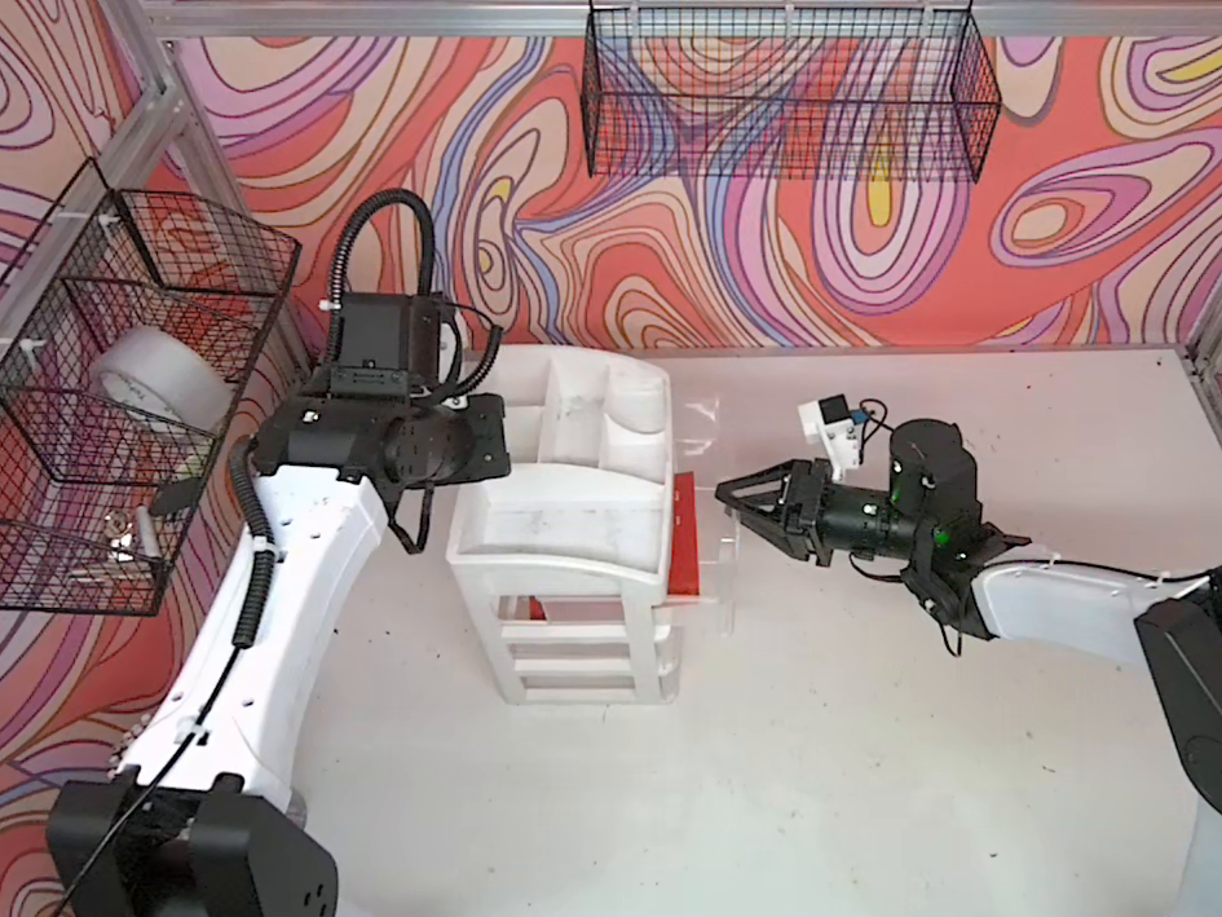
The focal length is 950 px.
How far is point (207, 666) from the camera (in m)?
0.452
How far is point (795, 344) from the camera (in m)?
1.259
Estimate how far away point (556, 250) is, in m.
1.149
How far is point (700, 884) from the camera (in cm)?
83.0
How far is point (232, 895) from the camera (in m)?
0.412
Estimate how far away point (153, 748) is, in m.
0.429
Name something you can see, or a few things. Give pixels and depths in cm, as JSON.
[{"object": "white tape roll", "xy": [157, 375], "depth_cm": 74.9}]
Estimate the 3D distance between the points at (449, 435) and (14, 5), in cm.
52.2
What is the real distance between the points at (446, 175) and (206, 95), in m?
0.248
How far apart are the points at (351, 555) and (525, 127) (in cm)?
64.6
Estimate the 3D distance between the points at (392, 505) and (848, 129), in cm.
69.9
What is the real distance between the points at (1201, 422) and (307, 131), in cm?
109.6
